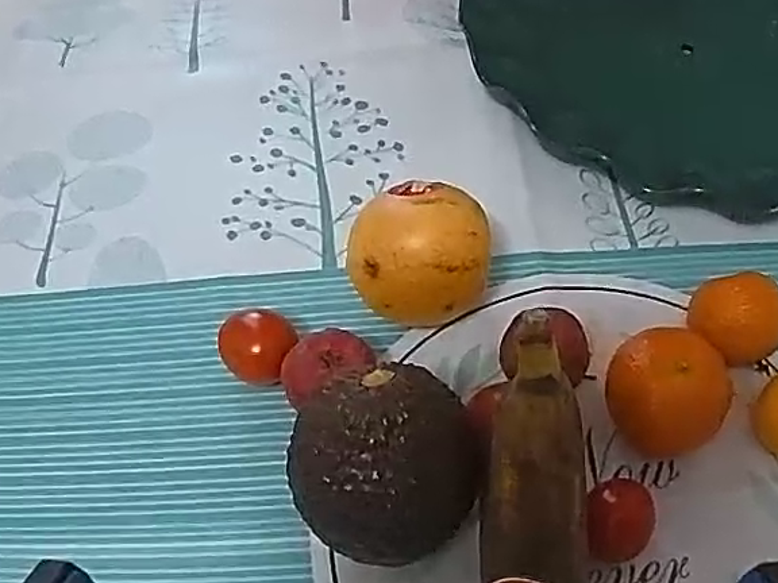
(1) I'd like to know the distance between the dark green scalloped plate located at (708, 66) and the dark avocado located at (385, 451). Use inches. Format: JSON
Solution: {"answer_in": 11.3}
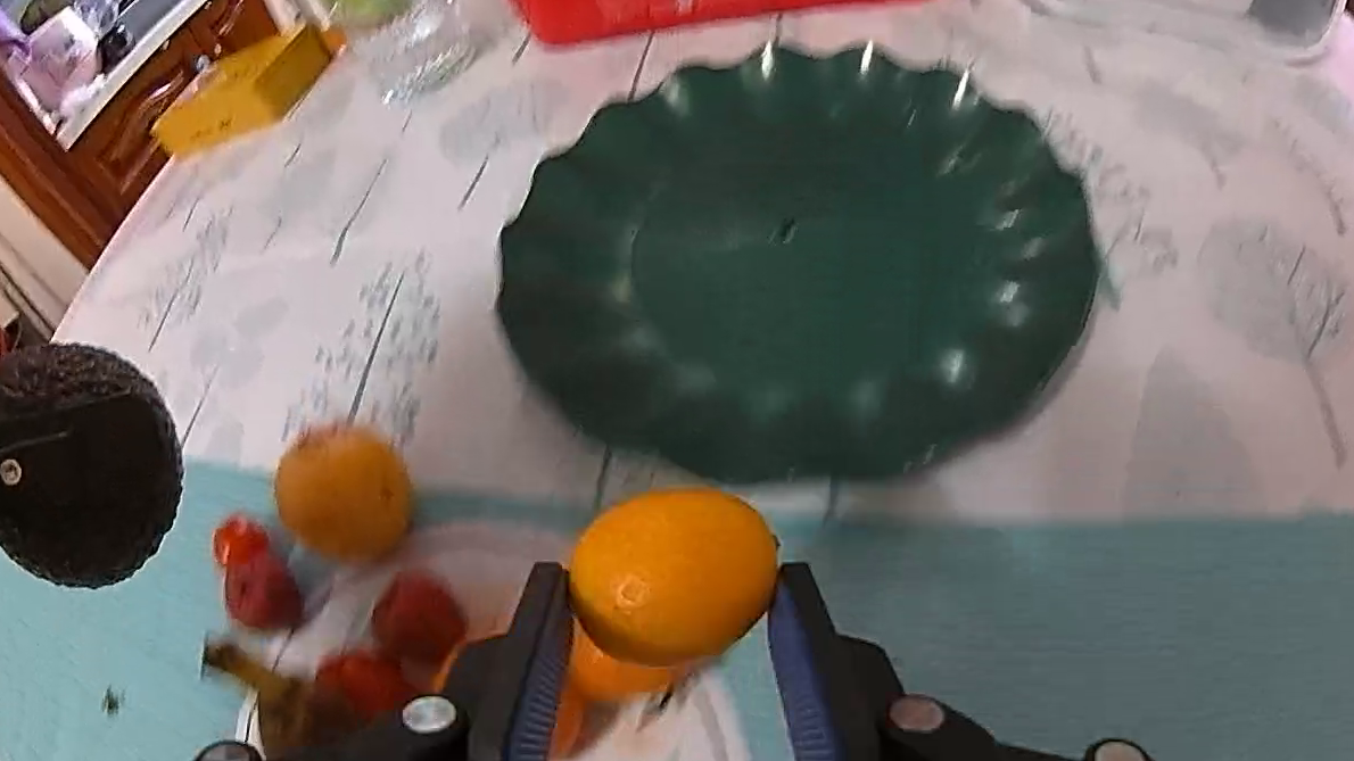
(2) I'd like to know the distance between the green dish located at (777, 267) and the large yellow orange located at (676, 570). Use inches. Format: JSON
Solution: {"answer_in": 7.3}
